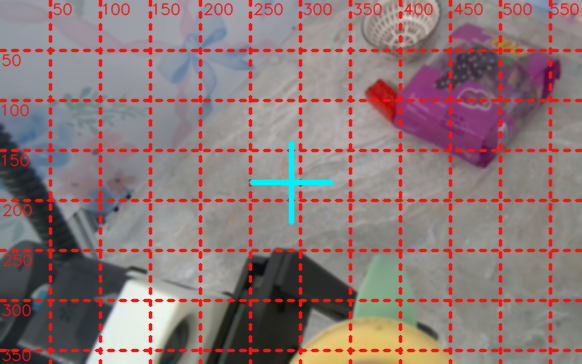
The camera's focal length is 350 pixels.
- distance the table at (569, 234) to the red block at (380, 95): 11.7 inches.
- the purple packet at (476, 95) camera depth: 15.7 inches.
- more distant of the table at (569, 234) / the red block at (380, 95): The red block.
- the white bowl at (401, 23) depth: 22.4 inches.
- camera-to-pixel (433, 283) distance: 15.4 inches.
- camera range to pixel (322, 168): 20.9 inches.
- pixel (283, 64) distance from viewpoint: 26.3 inches.
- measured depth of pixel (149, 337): 4.2 inches.
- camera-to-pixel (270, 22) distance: 29.2 inches.
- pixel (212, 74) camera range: 28.6 inches.
